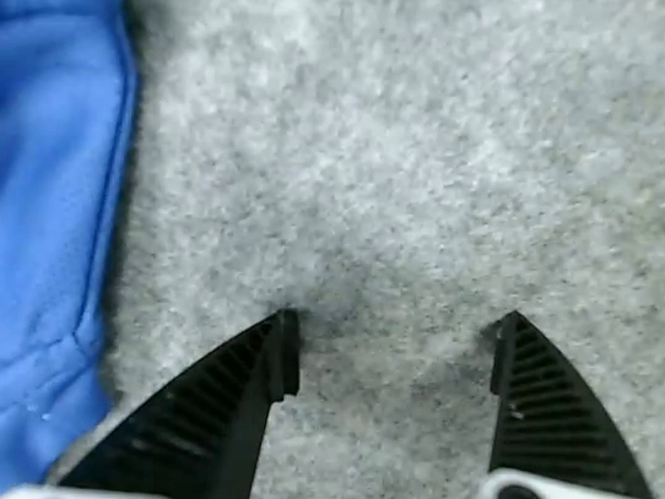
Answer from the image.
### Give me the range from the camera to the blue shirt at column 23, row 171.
Roughly 10.6 centimetres

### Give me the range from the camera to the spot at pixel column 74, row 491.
Roughly 7.9 centimetres

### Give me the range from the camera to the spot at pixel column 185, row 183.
Roughly 11.7 centimetres

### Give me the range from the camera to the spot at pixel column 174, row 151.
Roughly 11.4 centimetres

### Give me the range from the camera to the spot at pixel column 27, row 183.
Roughly 10.6 centimetres

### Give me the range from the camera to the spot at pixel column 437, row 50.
Roughly 10.6 centimetres

